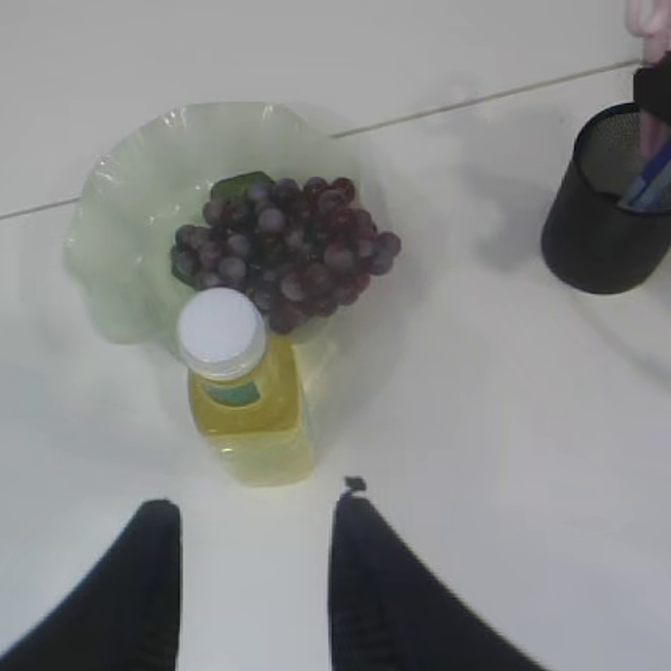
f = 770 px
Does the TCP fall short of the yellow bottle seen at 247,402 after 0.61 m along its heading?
no
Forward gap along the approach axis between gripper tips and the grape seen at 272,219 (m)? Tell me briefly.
About 0.41 m.
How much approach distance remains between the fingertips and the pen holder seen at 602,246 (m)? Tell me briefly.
It's 0.38 m.
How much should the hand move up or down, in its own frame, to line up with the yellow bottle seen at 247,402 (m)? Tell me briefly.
Go 0.09 m down.
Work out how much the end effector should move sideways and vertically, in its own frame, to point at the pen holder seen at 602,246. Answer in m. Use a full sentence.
It's 0.22 m right and 0.04 m down in the gripper's frame.
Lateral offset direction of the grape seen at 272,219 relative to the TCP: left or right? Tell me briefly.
I'd say right.
